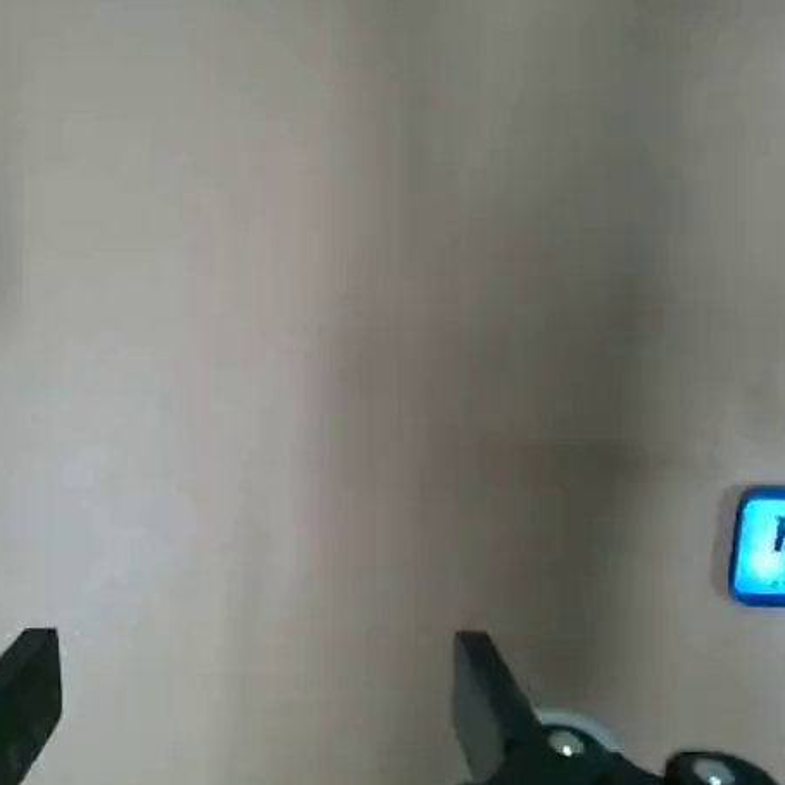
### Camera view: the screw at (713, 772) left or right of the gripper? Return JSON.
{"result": "right"}

